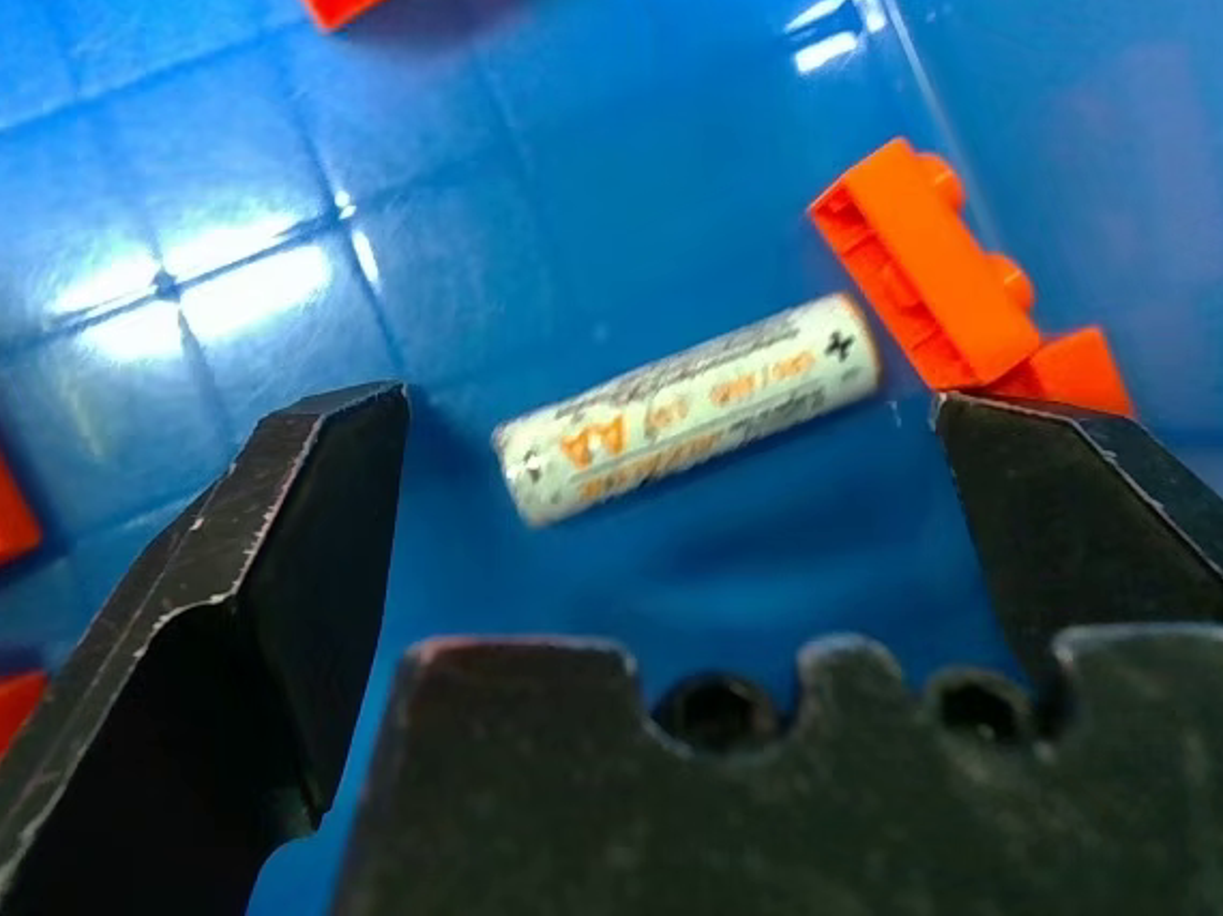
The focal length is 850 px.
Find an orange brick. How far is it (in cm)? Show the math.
Pixel: (917, 273)
Edge pixels: (859, 164), (1004, 372)
Size in pixels = √((1004 − 859)² + (372 − 164)²) = 254 px
Real size ≈ 2.9 cm
Distance = focal length × real size ÷ size in pixels = 850 × 2.9 ÷ 254 = 9.7 cm
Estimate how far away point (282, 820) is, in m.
0.067
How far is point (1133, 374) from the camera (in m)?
0.110
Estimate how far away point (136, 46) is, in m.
0.113
